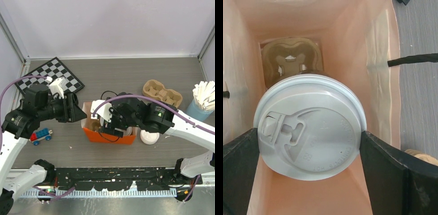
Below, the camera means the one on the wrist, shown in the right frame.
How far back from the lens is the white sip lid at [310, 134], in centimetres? 14.1 centimetres.
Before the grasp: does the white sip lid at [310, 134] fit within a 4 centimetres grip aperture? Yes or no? No.
